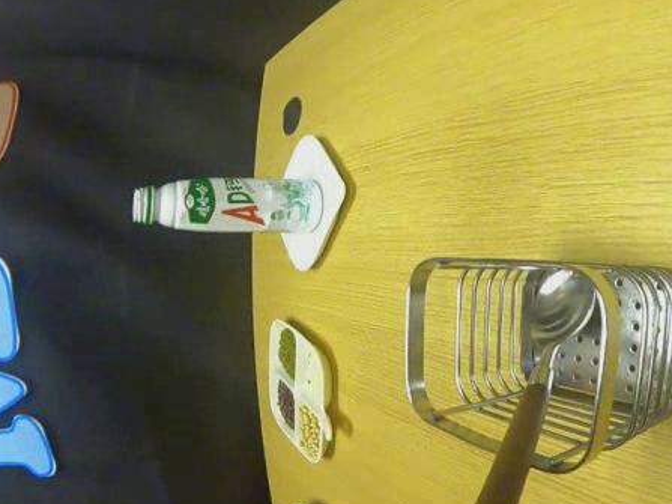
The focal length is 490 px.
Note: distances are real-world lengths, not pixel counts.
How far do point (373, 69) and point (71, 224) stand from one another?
436mm

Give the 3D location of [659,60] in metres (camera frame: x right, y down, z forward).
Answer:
(0.152, -0.122, 0.195)

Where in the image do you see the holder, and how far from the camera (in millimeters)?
(569, 361), 210 millimeters

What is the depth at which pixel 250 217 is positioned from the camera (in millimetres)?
491

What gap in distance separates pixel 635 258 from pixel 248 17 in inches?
28.56

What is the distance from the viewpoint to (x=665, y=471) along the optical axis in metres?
0.166

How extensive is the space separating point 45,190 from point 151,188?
10.11 inches

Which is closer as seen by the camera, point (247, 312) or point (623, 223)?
point (623, 223)

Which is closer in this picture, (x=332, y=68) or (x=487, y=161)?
(x=487, y=161)

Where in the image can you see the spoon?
(523, 425)

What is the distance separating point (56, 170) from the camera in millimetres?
595

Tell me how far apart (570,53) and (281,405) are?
0.504m

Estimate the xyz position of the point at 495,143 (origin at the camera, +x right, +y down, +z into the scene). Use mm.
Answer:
(102, -86, 312)

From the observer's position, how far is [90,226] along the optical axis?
24.09 inches

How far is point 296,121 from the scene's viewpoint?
0.662 m

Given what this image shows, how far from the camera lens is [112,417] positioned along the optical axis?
59.0cm

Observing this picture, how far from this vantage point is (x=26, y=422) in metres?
0.536

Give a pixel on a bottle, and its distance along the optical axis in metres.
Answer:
(227,206), 0.478 metres

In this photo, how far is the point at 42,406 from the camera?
55.0 centimetres
